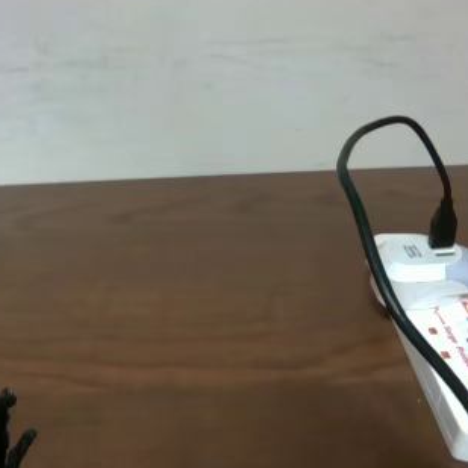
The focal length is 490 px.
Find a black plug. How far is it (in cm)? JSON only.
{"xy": [444, 224], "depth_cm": 34.0}
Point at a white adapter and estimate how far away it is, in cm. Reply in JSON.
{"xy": [433, 273], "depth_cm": 32.6}
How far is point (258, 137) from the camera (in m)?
0.592
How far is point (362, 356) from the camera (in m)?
0.339
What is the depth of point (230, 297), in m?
0.405
